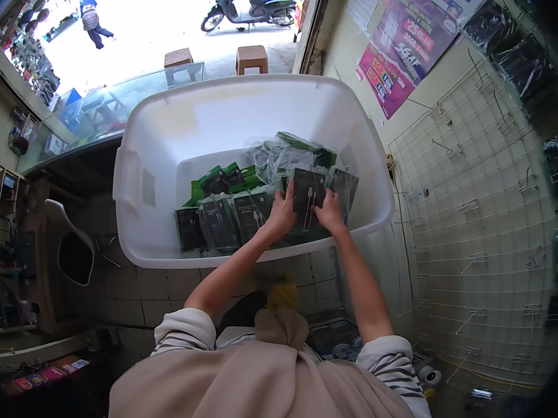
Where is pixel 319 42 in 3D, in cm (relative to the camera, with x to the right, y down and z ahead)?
(30.7, -119.4, 118.1)

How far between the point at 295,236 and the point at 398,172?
0.617 metres

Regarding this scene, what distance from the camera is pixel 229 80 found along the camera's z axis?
54.0cm

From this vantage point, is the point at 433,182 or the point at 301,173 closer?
the point at 301,173

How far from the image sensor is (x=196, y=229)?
74.5cm

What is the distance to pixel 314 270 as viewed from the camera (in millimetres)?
1729

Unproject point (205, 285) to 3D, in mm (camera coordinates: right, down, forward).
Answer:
(-124, 132, 333)

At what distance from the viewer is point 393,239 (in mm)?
947

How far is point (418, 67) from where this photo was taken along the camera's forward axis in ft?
1.795

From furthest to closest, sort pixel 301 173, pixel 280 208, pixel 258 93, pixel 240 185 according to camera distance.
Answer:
pixel 240 185 > pixel 258 93 > pixel 301 173 > pixel 280 208

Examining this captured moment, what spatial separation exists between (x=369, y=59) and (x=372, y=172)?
708 mm

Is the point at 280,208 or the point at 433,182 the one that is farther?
the point at 433,182

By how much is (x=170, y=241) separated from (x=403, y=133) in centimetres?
100.4

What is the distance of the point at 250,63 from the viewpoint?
171.1cm

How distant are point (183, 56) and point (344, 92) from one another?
192.4 cm

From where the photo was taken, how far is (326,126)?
2.464ft

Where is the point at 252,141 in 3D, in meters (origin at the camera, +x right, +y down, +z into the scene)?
(-0.110, -0.279, 0.850)

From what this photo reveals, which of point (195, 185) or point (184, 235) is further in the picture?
point (195, 185)

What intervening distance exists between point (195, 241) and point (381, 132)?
38.15 inches

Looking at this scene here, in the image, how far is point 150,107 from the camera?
1.717 feet

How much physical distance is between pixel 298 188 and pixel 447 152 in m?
0.549

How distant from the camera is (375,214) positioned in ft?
1.845

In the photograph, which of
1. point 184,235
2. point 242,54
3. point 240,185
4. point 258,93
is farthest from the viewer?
point 242,54
